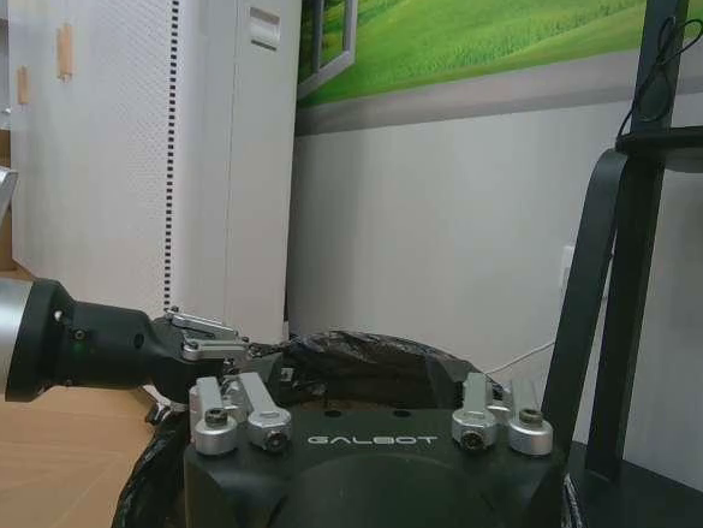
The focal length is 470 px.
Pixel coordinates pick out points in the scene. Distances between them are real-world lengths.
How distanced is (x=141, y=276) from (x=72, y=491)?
431 millimetres

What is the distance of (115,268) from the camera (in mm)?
1121

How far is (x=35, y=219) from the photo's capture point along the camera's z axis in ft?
6.606

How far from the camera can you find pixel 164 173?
35.68 inches

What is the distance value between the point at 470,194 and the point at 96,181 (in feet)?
3.104

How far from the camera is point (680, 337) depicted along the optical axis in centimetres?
77.2

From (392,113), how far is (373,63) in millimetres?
158

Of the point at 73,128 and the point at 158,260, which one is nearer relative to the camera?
the point at 158,260

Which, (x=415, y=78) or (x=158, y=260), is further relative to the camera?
(x=415, y=78)

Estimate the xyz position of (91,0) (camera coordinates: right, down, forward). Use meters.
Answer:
(-0.683, -0.694, 1.199)

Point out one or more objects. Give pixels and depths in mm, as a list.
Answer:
- bin (363, 359): 334 mm

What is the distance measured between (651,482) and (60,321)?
2.800ft

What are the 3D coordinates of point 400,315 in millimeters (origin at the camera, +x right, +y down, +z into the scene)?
(124, 130, 1194)

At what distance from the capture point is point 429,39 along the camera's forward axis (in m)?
1.094

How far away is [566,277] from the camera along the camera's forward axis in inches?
34.76

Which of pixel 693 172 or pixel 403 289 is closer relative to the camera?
pixel 693 172

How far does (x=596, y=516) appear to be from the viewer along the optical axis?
0.648 metres

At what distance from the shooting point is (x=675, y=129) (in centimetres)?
51.7
